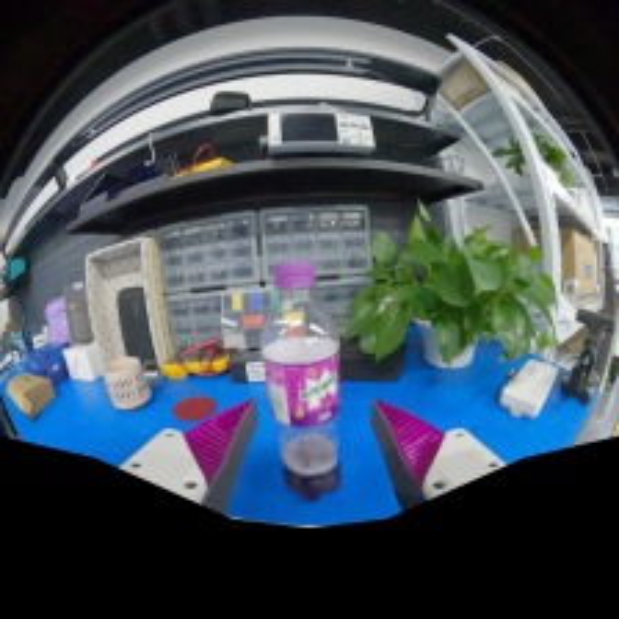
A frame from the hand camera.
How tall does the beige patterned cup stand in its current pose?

It stands 0.09 m high.

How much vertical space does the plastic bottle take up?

It stands 0.23 m high.

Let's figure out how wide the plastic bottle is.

It measures about 0.05 m.

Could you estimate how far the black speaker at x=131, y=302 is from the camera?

The camera is 0.47 m from the black speaker at x=131, y=302.

